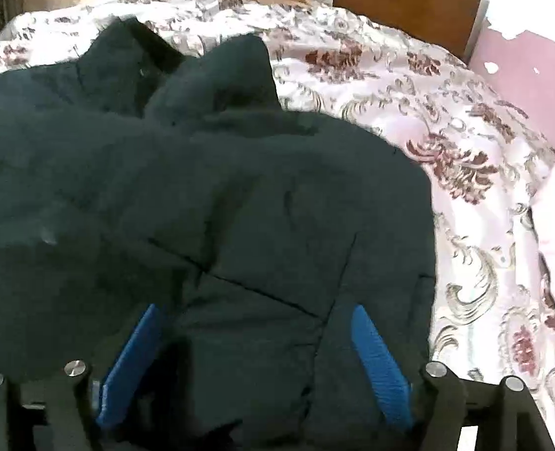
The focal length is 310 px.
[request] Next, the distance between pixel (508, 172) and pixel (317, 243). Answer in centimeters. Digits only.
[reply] 43.4
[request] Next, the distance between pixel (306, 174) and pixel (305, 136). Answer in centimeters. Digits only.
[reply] 6.8
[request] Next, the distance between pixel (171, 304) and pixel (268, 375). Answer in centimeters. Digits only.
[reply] 5.1
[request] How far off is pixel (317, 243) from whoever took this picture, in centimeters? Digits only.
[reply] 16.2
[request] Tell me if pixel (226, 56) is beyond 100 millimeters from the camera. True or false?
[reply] True.
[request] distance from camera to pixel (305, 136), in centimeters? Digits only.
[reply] 24.2
